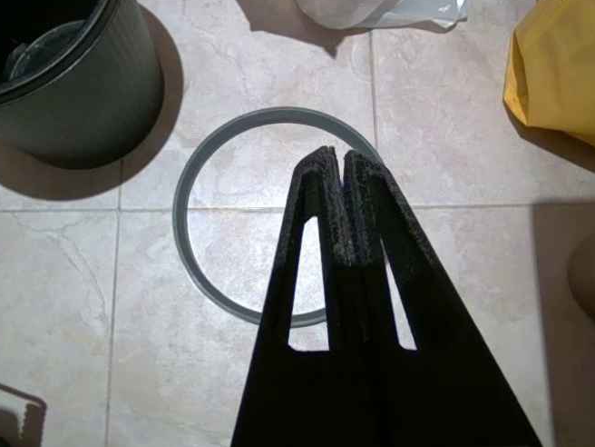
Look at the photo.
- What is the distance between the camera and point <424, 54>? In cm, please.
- About 71.7cm from the camera.
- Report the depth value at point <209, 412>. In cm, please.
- Around 65.0cm.
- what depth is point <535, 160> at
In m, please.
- About 0.696m from the camera.
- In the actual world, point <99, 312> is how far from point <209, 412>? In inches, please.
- approx 6.6in
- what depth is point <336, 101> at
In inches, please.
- It's roughly 27.9in from the lens.
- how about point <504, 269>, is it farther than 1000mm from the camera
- no
